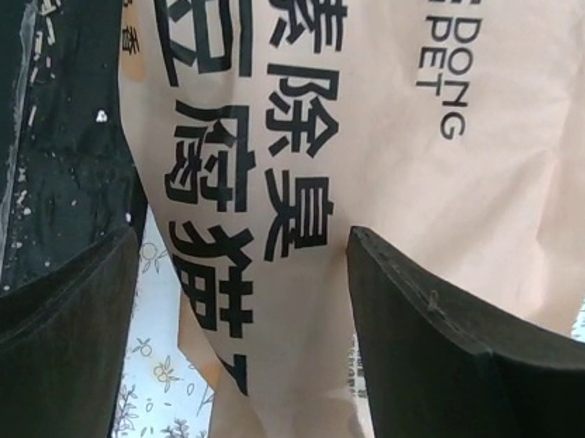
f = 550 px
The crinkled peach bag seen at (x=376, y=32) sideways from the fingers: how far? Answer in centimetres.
3.4cm to the right
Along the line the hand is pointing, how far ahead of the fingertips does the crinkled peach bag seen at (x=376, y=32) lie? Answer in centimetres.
3.6cm
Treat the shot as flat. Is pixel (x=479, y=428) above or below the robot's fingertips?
below
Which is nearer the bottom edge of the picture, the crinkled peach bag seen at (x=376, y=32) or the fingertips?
the fingertips
